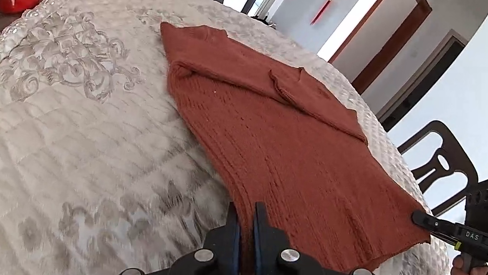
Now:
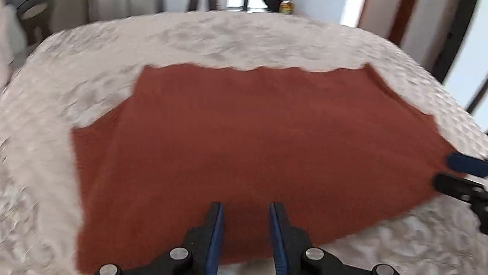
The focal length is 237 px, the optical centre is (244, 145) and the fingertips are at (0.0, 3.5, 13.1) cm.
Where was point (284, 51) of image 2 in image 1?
[272, 49]
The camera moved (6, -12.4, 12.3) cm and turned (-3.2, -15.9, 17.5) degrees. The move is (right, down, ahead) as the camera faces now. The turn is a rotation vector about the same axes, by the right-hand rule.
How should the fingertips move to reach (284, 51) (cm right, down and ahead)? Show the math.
Match in image 1: (272, 49)
Lens distortion: too large to triangulate
Depth ≈ 30.8 cm
Right of the camera ≈ 5.6 cm
Down from the camera ≈ -13.1 cm
Offset = (right, down, depth) − fingertips = (5.6, -13.1, 30.8) − (0.0, 3.5, 13.1) = (5.6, -16.6, 17.7) cm
Between the fingers? no
